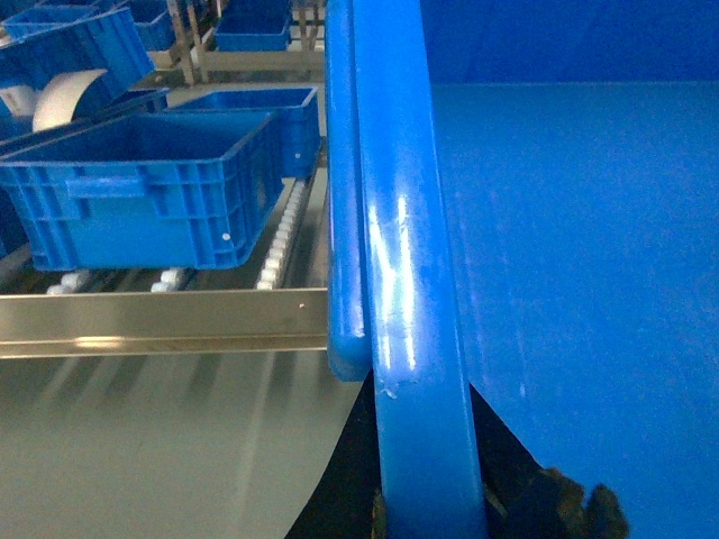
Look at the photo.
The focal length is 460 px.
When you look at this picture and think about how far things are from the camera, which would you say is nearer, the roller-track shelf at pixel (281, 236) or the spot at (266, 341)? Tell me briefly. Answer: The spot at (266, 341) is the nearer one.
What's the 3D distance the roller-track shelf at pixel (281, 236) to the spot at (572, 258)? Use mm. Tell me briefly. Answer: Best guess: 714 mm.
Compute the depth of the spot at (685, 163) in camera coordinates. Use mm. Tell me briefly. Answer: About 286 mm from the camera.
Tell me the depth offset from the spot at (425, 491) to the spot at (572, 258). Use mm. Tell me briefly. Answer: 181 mm farther.
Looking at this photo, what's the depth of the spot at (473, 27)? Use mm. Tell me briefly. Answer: Roughly 280 mm.
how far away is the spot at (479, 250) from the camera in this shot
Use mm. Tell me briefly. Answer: Its depth is about 261 mm.
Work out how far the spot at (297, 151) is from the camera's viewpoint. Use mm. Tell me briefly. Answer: That's 1007 mm.
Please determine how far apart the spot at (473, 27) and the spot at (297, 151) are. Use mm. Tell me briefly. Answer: Approximately 773 mm.
